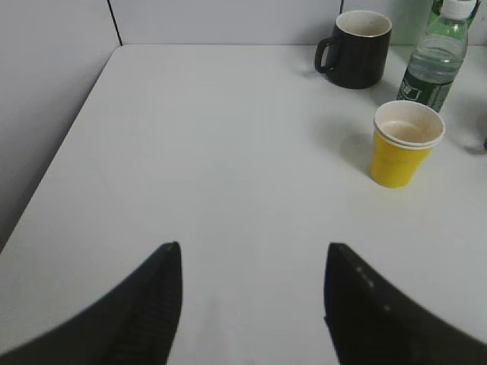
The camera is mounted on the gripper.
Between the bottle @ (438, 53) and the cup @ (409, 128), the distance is 10 centimetres.
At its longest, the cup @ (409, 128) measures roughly 10 centimetres.
